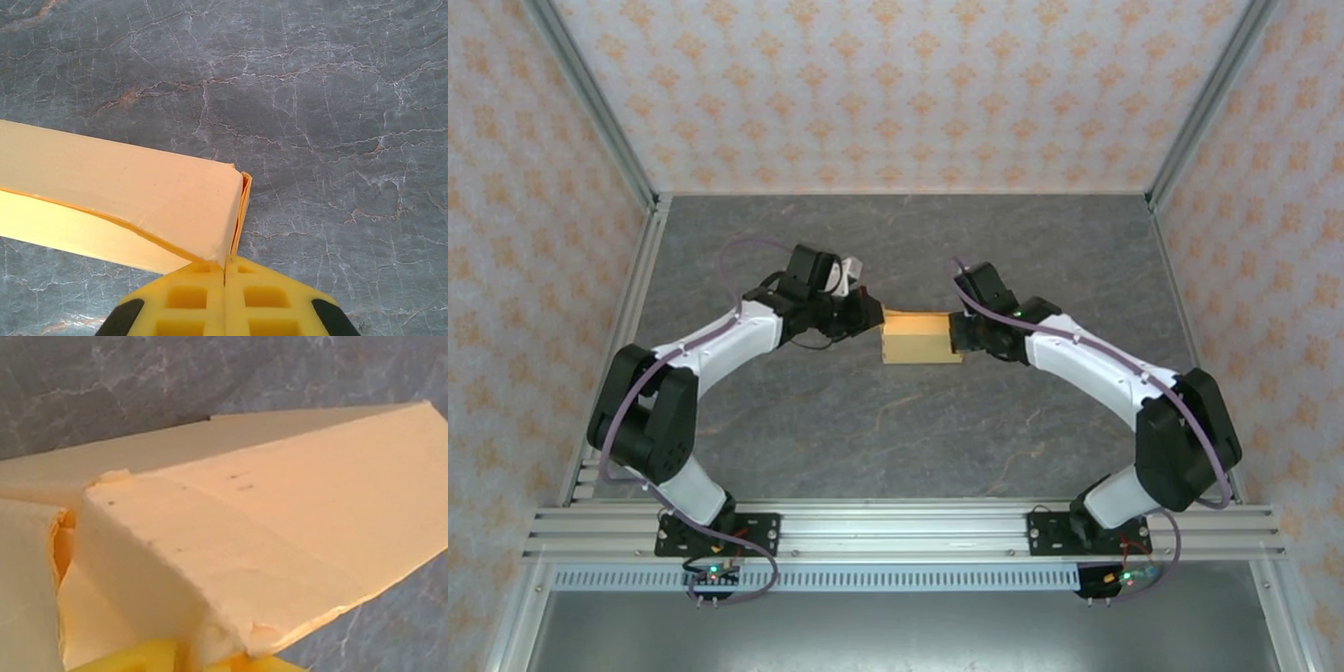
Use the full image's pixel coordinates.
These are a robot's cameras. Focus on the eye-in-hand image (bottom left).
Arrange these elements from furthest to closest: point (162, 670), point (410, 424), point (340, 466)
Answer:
point (410, 424) → point (340, 466) → point (162, 670)

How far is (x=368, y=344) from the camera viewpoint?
37.6cm

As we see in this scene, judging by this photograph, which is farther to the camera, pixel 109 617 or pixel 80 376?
pixel 80 376

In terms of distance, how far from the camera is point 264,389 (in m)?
0.300

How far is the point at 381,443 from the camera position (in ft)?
0.542

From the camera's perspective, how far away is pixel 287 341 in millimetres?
310

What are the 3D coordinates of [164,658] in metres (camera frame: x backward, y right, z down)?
(-0.083, -0.008, 0.021)

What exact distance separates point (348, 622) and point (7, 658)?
0.973 feet

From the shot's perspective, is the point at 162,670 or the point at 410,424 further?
the point at 410,424

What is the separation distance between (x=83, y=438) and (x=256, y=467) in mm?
113

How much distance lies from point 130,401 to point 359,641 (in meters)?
0.255

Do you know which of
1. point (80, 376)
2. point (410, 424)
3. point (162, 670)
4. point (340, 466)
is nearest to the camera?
point (162, 670)

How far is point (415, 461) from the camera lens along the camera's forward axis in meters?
0.171

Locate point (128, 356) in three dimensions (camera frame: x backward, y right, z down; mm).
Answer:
(-231, -37, -57)

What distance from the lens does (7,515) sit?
116 mm

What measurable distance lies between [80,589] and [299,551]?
0.132 feet

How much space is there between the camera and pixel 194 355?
0.851ft

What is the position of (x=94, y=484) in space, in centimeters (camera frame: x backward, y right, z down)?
(-10.5, -2.3, -0.3)

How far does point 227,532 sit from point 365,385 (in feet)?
0.976

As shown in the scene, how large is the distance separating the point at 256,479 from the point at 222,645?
0.145 ft

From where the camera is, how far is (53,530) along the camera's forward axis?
109 millimetres

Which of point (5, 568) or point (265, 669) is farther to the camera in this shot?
point (5, 568)

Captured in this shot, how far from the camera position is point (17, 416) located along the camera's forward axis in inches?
7.80
